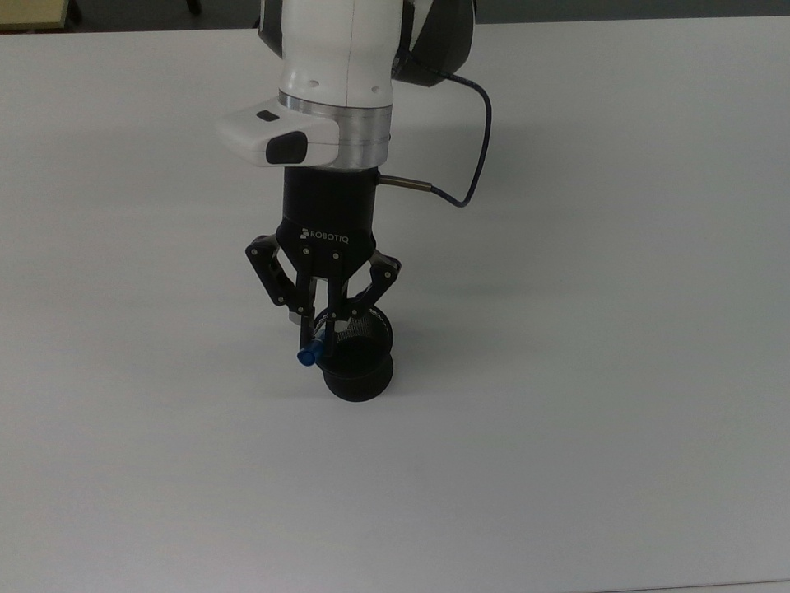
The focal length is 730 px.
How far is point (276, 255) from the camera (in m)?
0.629
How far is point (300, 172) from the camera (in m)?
0.570
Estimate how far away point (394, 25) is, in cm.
53.4
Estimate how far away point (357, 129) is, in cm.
54.8
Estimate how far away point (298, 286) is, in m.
0.625
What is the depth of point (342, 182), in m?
0.568
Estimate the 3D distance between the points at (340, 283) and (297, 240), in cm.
5.1
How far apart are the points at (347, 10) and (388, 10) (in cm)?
3.1
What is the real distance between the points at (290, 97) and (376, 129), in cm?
6.7
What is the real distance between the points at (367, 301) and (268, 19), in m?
0.238
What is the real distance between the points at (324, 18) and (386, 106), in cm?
7.9
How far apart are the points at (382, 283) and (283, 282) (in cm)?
9.5
